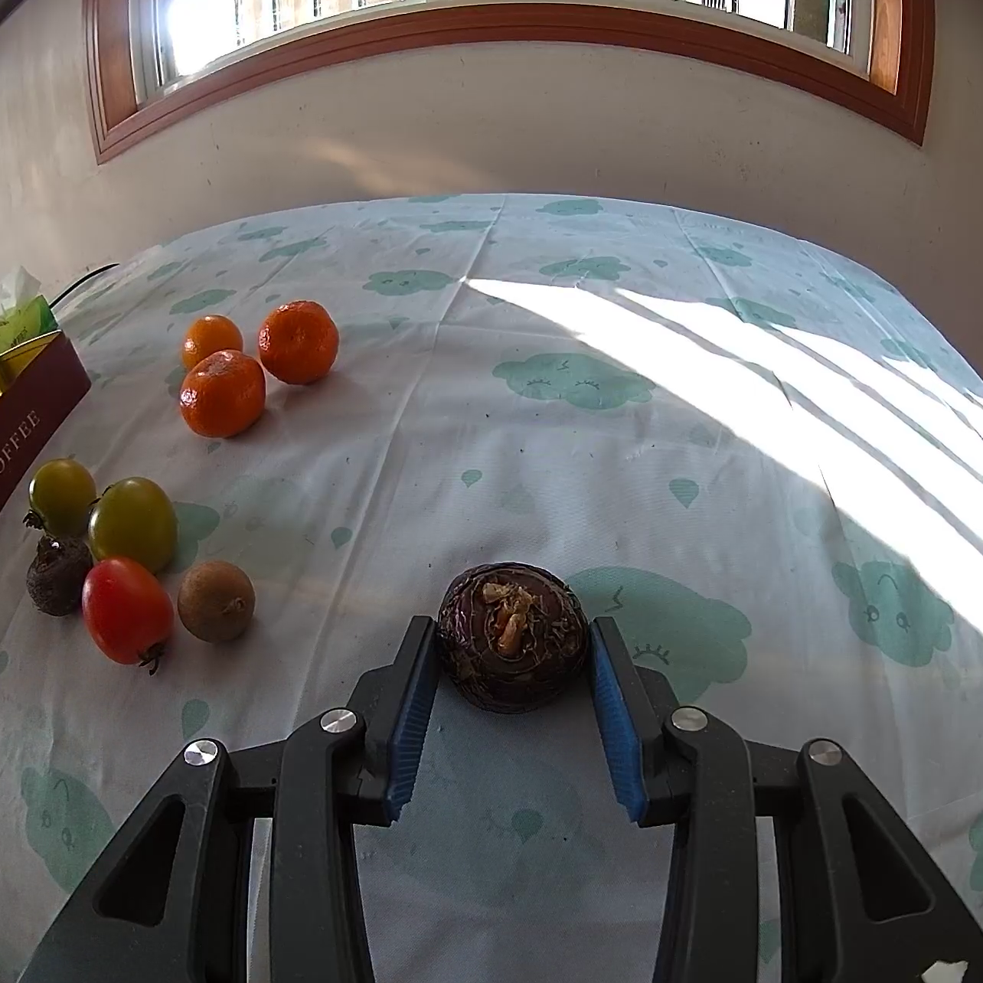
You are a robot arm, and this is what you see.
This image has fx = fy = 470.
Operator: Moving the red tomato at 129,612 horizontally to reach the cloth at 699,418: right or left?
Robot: right
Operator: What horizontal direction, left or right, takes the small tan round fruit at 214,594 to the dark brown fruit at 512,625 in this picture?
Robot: right
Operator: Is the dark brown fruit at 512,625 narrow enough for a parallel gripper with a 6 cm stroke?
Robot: Yes
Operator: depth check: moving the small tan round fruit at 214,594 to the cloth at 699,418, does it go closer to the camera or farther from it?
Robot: farther
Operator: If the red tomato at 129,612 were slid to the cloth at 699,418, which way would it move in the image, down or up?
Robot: up
